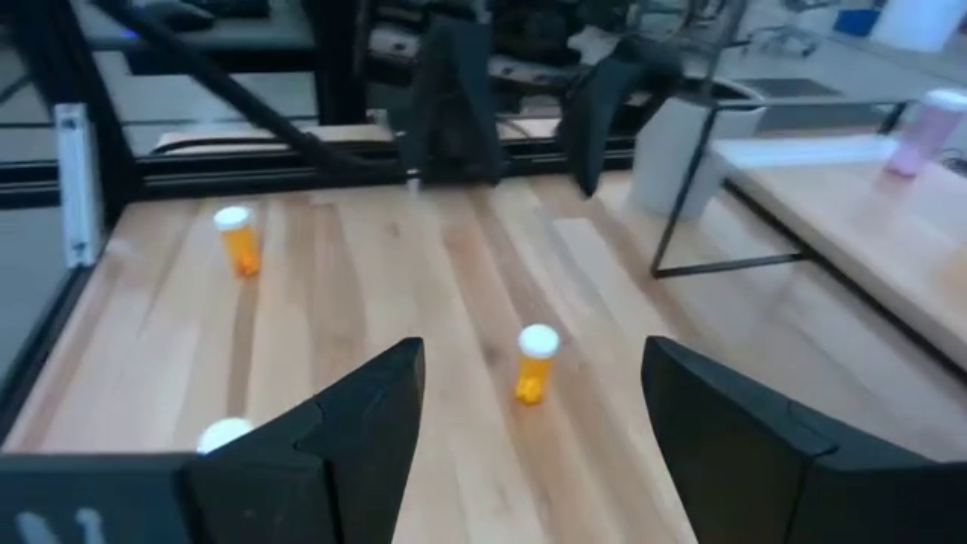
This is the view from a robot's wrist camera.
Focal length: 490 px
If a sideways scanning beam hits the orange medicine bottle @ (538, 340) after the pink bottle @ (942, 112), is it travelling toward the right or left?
Left

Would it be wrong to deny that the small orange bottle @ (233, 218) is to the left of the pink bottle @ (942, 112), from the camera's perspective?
Yes

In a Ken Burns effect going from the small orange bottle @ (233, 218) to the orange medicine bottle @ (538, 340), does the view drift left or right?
Right

